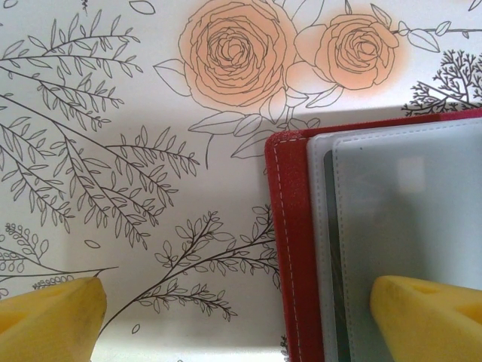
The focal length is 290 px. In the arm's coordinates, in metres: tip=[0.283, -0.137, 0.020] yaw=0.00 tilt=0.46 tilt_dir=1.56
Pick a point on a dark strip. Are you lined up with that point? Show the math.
Dark strip: pixel (334, 226)
Spot straight below the gripper: (248, 279)
Offset right in the picture ≈ 0.027 m
Offset up in the picture ≈ 0.020 m
Picture right, in the arm's axes = (cos(yaw), sin(yaw)) = (cos(0.00), sin(0.00)) = (1.000, 0.000)
Picture up, in the arm's axes = (-sin(yaw), cos(yaw)) = (0.000, 1.000)
Move = offset right × picture right + offset up × picture up = 0.027 × (1.000, 0.000) + 0.020 × (0.000, 1.000) = (0.027, 0.020) m
Goal = tip + move = (0.283, -0.137) + (0.027, 0.020) = (0.310, -0.117) m
Length of the move = √(0.027² + 0.020²) = 0.034 m
Lined up (within 0.02 m)? 0.034 ≥ 0.02, so no
